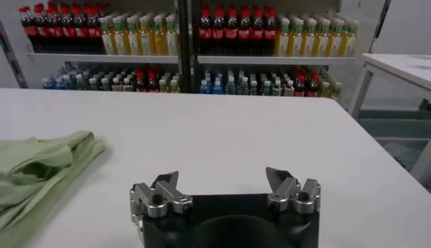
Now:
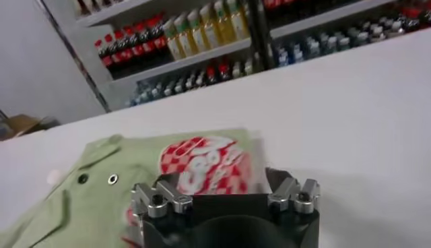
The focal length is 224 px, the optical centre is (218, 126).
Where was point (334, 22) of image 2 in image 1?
[251, 66]
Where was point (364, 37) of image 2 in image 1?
[268, 84]
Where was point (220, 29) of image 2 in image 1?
[155, 40]
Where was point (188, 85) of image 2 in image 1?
[115, 80]
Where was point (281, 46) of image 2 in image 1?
[208, 71]
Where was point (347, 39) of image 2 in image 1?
[256, 82]
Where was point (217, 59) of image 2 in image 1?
[150, 65]
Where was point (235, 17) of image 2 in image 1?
[170, 35]
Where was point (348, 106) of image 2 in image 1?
[176, 134]
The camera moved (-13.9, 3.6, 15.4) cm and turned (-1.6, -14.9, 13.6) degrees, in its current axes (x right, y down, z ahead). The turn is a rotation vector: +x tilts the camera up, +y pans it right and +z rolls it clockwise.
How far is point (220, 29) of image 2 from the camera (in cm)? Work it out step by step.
In image 1: (155, 40)
Lens distortion: small
Corrected for the turn = (155, 40) rotated by (1.6, 14.9, -13.6) degrees = (196, 47)
Parallax in x = 196 - 220 = -24 px
Pixels from centre = 196 - 218 = -22 px
Depth = (focal length * move right - pixels from centre * move ahead) / parallax = (224 * (-13.9) - (-22) * 15.4) / (-24) = (-3113.6 - (-338.8)) / (-24) = -2774.8 / (-24) = 115.6 cm
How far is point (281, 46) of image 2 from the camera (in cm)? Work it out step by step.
In image 1: (208, 71)
Lens distortion: small
Corrected for the turn = (208, 71) rotated by (1.6, 14.9, -13.6) degrees = (253, 60)
Parallax in x = 253 - 281 = -28 px
Pixels from centre = 253 - 218 = 35 px
Depth = (focal length * move right - pixels from centre * move ahead) / parallax = (224 * (-13.9) - 35 * 15.4) / (-28) = (-3113.6 - 539) / (-28) = -3652.6 / (-28) = 130.4 cm
